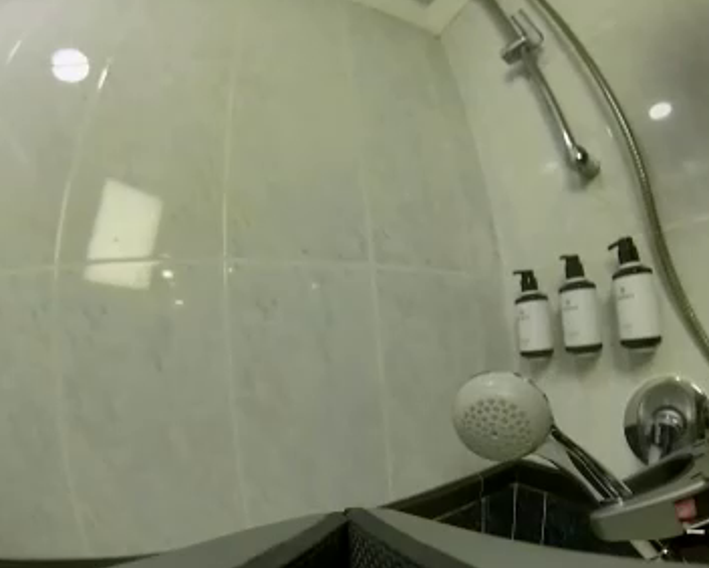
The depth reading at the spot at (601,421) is 41.2cm.
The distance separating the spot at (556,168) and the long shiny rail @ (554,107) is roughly 11.5cm.
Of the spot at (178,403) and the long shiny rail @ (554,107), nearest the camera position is the spot at (178,403).
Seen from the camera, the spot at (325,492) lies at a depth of 37.5cm.
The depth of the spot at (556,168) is 54.7cm.
